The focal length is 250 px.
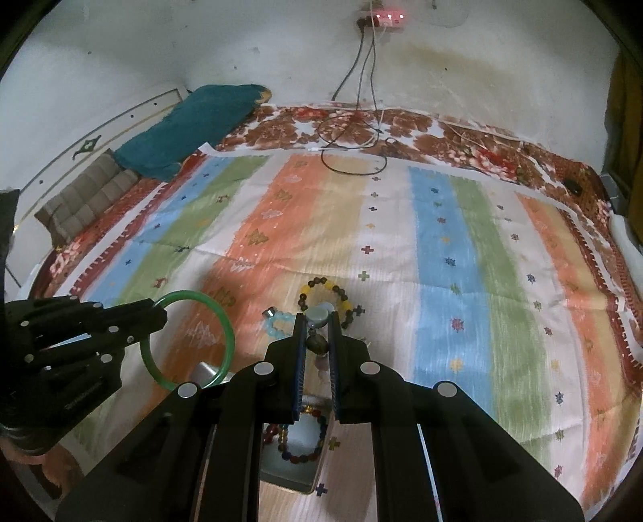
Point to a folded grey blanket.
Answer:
(88, 192)

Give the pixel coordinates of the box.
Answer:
(297, 478)

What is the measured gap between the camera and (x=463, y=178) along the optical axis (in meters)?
0.57

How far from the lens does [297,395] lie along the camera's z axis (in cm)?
6.9

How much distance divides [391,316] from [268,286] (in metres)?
0.18

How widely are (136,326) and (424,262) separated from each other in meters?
0.38

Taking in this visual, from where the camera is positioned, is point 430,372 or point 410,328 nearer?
point 430,372

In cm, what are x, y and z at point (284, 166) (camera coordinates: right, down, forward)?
(-9.3, -25.2, 60.5)

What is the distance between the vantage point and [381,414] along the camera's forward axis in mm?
54

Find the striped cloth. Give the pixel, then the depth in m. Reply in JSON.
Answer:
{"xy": [461, 249], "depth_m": 0.389}

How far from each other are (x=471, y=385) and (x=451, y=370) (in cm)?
3.5

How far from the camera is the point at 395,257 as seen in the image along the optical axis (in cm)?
38.2

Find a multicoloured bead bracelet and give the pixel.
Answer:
(317, 451)

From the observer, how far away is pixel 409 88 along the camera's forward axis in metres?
0.72

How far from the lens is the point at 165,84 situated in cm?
77.9

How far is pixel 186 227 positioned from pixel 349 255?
1.114ft

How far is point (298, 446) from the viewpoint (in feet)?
0.68

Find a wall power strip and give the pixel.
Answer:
(385, 17)

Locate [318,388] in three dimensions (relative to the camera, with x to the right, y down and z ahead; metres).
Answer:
(-0.003, 0.141, 0.254)

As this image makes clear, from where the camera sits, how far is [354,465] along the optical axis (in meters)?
0.19

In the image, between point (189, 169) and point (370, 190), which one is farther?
point (189, 169)

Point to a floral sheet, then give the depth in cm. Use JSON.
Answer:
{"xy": [461, 152], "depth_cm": 65.3}
